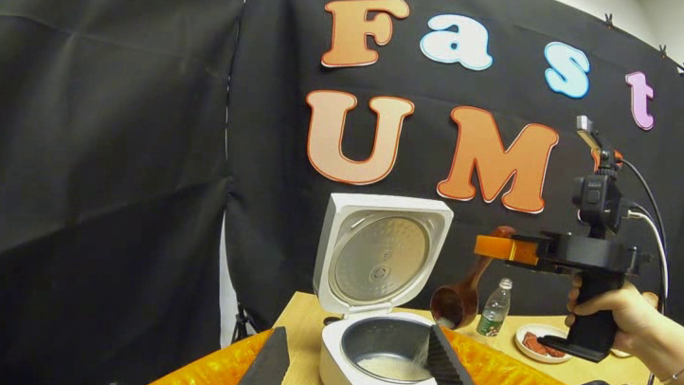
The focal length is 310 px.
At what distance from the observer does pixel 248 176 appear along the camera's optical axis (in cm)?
94.5

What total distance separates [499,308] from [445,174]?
1.403 feet

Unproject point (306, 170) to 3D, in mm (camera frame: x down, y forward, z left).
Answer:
(-77, 905, 107)

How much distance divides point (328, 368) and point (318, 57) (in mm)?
896

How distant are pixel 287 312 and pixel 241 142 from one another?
602 mm

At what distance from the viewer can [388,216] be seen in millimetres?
416

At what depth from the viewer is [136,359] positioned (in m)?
0.535

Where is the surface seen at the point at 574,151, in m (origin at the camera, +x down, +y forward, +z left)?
(-0.160, 0.727, -0.712)

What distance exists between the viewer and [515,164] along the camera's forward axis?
0.760 metres

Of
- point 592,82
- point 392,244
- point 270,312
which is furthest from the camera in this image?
point 270,312

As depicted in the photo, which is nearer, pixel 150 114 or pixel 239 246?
pixel 150 114

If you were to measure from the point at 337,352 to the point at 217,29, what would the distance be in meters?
0.979

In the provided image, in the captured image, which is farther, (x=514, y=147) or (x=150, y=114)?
(x=514, y=147)

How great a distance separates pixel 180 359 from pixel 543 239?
1.043 m

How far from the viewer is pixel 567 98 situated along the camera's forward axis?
0.720m

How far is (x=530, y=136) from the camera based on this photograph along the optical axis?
739 mm

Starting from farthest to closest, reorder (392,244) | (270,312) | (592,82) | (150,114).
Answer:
(270,312) > (592,82) > (150,114) > (392,244)

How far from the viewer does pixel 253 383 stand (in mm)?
91

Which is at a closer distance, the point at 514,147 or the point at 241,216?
the point at 514,147

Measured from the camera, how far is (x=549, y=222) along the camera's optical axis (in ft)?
2.548

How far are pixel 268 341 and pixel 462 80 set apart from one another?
2.849 feet

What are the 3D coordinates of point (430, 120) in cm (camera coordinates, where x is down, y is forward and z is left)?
(-22.8, 79.3, -24.2)

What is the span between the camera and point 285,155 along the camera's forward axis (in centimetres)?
92.8
